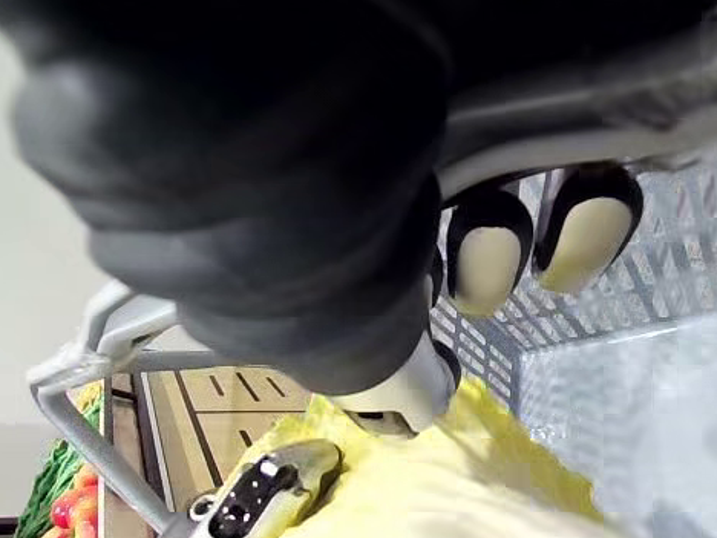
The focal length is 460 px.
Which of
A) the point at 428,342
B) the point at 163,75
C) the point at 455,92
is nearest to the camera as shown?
the point at 163,75

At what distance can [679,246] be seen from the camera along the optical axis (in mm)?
311

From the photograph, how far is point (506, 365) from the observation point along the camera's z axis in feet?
1.36

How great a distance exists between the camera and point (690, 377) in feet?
1.10

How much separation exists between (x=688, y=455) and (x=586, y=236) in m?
0.32

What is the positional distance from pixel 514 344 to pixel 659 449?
146 millimetres

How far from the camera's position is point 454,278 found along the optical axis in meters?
0.11

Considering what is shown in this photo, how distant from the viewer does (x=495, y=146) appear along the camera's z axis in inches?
2.82

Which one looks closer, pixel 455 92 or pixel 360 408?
pixel 455 92

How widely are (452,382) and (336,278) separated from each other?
62mm

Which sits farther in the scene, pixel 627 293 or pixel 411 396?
pixel 627 293

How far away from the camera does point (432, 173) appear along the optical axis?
71 millimetres

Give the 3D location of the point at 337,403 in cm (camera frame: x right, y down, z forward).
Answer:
(-0.4, 2.9, 9.6)

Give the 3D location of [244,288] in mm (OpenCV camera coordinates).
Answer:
(-15, 3, 63)

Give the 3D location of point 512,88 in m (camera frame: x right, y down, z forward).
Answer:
(0.022, -0.025, 0.065)

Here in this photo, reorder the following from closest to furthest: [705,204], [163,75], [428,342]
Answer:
1. [163,75]
2. [428,342]
3. [705,204]

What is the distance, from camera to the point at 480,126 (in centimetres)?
7.0

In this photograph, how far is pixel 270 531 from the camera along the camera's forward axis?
181 millimetres

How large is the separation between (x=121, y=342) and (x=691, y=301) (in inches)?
15.20

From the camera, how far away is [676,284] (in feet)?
1.10

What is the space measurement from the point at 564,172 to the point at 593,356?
35.6cm

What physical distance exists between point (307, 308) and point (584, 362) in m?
0.39

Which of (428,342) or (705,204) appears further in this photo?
(705,204)
